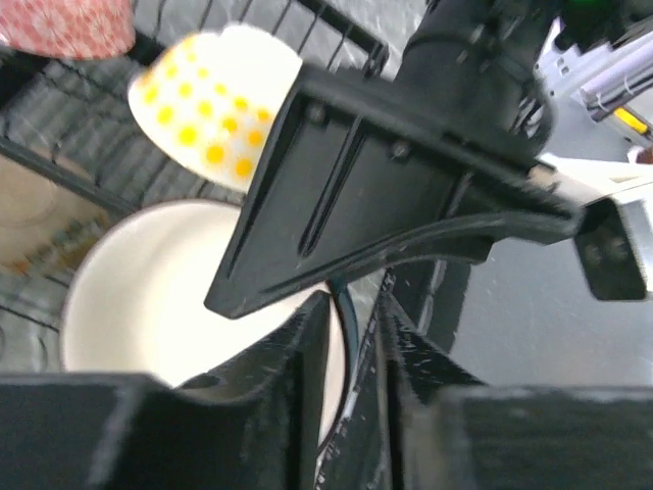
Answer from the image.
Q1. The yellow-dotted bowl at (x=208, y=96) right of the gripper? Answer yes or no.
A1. no

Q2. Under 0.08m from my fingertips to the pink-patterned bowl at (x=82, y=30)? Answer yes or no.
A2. no

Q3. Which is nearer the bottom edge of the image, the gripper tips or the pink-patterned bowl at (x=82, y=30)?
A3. The gripper tips.

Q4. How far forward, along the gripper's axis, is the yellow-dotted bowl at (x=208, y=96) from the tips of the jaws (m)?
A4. Approximately 0.116m.

